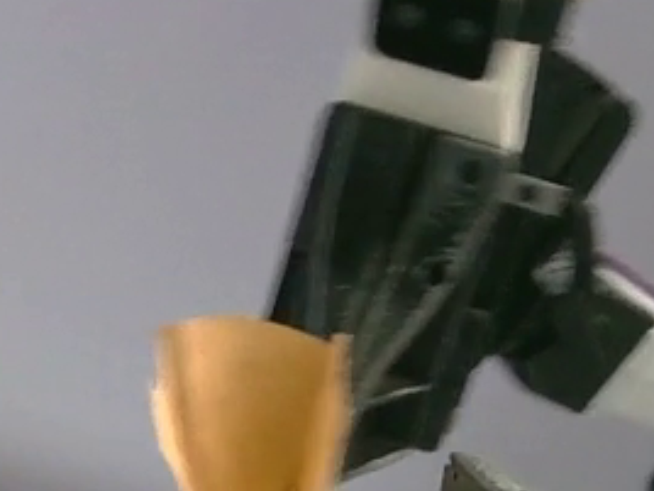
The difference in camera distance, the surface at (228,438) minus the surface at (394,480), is -74.2 cm.
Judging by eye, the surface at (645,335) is 43.5 cm from the camera.
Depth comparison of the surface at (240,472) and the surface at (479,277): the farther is the surface at (479,277).
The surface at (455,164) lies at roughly 29.5 cm from the camera.
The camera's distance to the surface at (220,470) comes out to 18.0 cm.
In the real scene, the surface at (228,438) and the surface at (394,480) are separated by 77.1 cm, point to point.
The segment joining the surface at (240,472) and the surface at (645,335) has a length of 29.8 cm.
